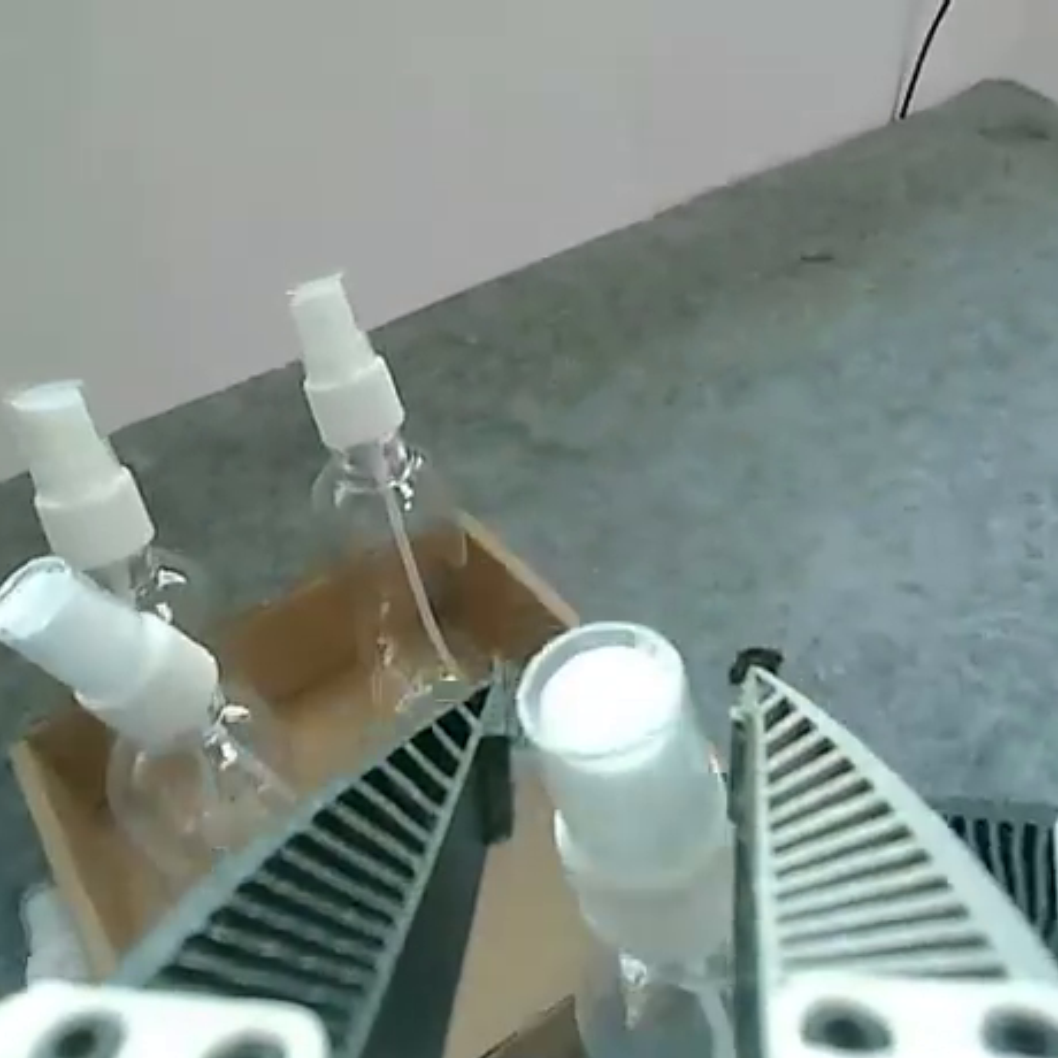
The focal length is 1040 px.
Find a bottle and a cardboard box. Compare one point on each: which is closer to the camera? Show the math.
Bottle: at (90, 504), depth ~ 23.5 cm
Cardboard box: at (290, 645), depth ~ 33.8 cm
Compare the depths: 23.5 < 33.8
Answer: bottle
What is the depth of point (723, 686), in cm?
33.9
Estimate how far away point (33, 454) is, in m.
0.230
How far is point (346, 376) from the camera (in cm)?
26.1
